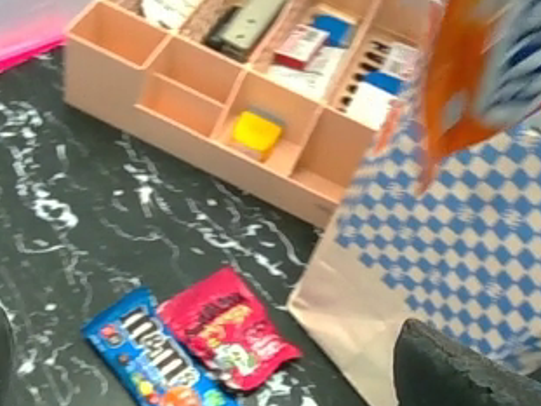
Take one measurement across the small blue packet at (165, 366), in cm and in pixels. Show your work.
Actual size ≈ 5.3 cm
Edges: (130, 393), (185, 352)
Apparent size = √((185 − 130)² + (393 − 352)²) = 69 px
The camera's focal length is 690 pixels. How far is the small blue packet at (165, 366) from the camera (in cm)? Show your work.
Distance = focal length × actual size ÷ apparent size = 690 × 5.3 ÷ 69 = 53.0 cm
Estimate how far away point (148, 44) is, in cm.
67.4
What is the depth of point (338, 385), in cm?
58.0
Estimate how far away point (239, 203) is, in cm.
67.1
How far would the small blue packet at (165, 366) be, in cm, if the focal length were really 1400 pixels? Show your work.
Distance = focal length × actual size ÷ apparent size = 1400 × 5.3 ÷ 69 = 107.5 cm
